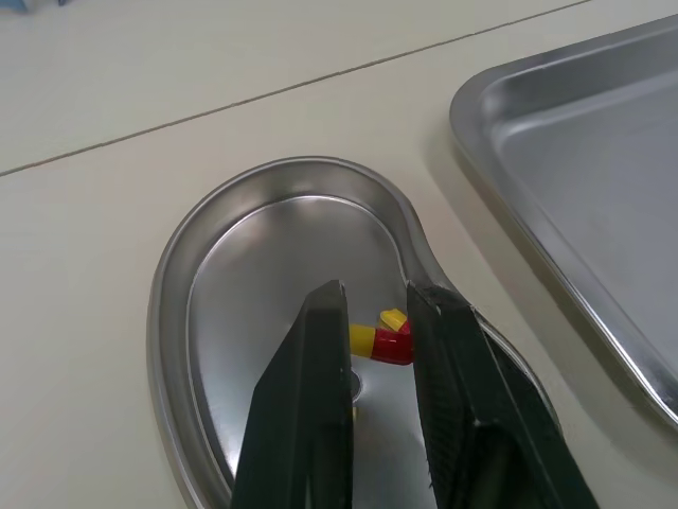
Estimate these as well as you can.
pixel column 571, row 403 range from camera: 0.147 metres
depth to pixel column 598, row 115: 0.230 metres
nearest pick (pixel column 75, row 174, pixel column 304, row 386): Pixel column 304, row 386
camera-nearest of pixel column 303, row 395 and pixel column 280, row 191: Pixel column 303, row 395
